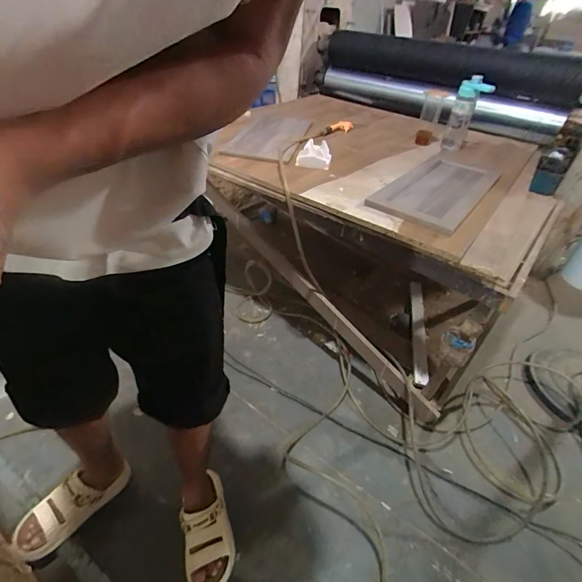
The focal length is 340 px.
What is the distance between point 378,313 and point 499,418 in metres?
0.547

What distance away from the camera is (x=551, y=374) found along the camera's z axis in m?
1.175

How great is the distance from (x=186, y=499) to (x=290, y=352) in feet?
2.060

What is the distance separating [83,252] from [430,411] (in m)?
1.042

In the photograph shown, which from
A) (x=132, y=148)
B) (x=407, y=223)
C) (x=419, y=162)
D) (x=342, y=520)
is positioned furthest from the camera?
(x=419, y=162)

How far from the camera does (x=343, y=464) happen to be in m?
1.027

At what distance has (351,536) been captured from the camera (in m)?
0.891

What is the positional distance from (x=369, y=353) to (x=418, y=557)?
21.32 inches

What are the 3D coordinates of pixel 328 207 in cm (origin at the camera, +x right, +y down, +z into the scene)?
(9.7, -21.4, 86.5)

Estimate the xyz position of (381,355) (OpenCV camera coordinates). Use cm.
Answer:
(29.3, 20.8, 109.2)

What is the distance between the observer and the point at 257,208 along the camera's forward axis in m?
2.123

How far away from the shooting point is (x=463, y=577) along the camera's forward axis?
2.742 ft

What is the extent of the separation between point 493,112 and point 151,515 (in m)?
2.420

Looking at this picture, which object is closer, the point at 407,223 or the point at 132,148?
the point at 132,148

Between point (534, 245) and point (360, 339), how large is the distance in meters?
0.557

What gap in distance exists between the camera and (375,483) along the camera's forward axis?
3.238ft

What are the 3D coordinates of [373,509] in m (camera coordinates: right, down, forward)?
(0.231, 0.610, 0.942)

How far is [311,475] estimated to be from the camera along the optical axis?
0.991 meters

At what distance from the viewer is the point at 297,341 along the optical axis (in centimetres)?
138.7

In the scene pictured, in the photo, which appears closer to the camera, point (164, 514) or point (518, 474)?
point (164, 514)

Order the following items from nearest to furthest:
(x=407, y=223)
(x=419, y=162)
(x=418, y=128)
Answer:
(x=407, y=223) < (x=419, y=162) < (x=418, y=128)

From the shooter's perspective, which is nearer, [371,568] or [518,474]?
[371,568]

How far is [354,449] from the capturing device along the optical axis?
105.3 centimetres
